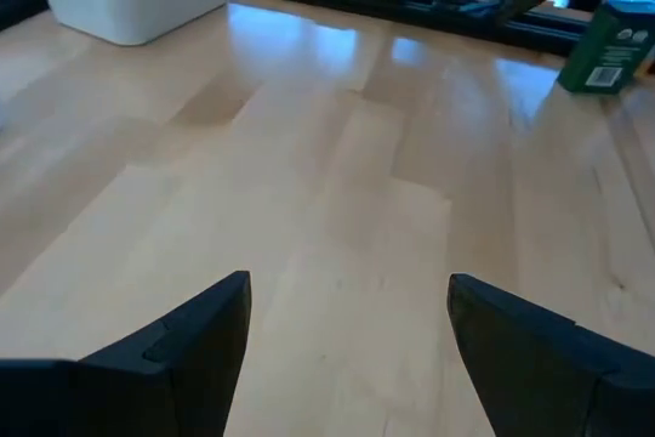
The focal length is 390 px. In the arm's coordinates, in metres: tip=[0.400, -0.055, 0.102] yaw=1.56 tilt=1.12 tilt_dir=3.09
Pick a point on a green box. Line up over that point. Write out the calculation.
Green box: at (614, 45)
Spot straight below the gripper: (306, 417)
Gap right in the image ≈ 0.286 m
Gap up in the image ≈ 0.314 m
Image right, in the arm's axes = (cos(yaw), sin(yaw)) = (cos(1.56), sin(1.56)) = (0.011, 1.000)
Image up, in the arm's axes = (-sin(yaw), cos(yaw)) = (-1.000, 0.011)
Move = gap right × image right + gap up × image up = 0.286 × (0.011, 1.000) + 0.314 × (-1.000, 0.011) = (-0.311, 0.289) m
Target = tip + move = (0.400, -0.055) + (-0.311, 0.289) = (0.089, 0.234) m
Distance to move = √((-0.311)² + 0.289²) = 0.425 m
Lined up to begin with (within 0.02 m)? 0.425 ≥ 0.02, so no
